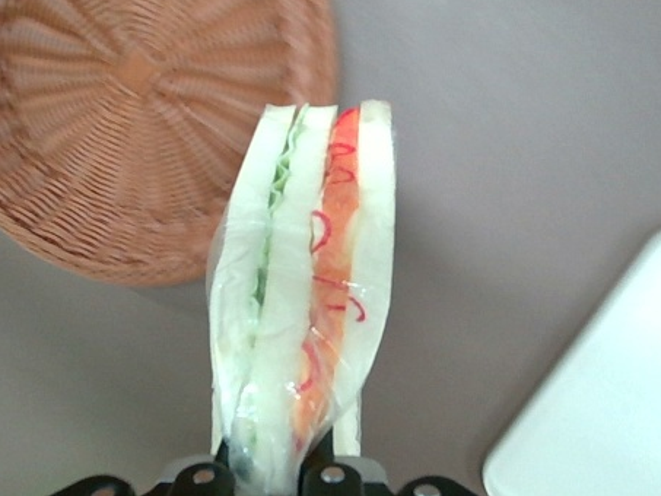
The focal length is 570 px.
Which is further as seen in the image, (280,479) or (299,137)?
(299,137)

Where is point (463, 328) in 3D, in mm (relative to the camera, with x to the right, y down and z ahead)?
(101, 62, 434)

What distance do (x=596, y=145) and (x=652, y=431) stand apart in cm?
22.3

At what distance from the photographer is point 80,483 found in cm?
11.0

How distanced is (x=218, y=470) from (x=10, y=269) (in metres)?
0.437

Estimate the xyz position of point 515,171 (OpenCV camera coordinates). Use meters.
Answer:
(0.131, -0.054, 0.401)

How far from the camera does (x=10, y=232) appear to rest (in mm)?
408

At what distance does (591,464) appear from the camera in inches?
17.39

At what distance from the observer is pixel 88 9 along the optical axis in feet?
1.321

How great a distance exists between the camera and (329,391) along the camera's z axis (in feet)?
0.429

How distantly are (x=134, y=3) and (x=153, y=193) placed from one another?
13.5cm

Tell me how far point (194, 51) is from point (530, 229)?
10.66 inches

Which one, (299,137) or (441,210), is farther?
(441,210)

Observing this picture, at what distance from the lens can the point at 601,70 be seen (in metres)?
0.377

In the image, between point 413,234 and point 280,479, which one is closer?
point 280,479

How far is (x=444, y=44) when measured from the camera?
0.386 m

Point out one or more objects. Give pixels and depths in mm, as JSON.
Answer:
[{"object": "single wrapped sandwich", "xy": [302, 286], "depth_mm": 139}]

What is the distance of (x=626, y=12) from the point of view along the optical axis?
367 mm
